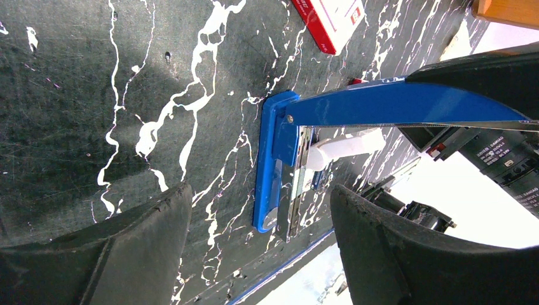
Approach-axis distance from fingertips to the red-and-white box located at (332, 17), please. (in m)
0.103 metres

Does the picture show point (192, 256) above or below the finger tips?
Below

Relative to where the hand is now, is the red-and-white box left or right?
Right

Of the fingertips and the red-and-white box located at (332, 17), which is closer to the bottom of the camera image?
The fingertips

